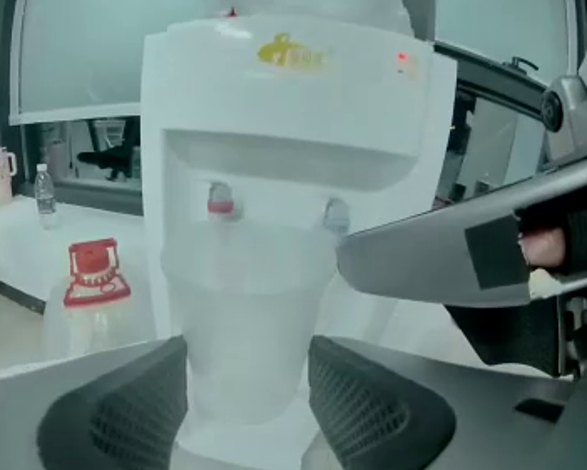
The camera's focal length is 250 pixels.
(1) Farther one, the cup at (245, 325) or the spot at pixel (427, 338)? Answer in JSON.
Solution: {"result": "spot at pixel (427, 338)"}
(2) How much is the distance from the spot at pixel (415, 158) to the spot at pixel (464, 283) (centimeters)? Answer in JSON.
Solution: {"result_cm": 17.9}
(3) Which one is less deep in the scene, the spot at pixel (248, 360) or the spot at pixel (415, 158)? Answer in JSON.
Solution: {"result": "spot at pixel (248, 360)"}
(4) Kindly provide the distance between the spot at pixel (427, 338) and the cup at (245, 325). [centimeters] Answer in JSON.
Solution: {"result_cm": 69.5}
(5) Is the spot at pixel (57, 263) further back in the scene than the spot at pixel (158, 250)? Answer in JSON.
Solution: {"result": true}
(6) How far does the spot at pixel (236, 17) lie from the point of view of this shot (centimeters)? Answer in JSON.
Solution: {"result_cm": 17.0}
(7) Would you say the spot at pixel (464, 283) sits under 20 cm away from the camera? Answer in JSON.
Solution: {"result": true}
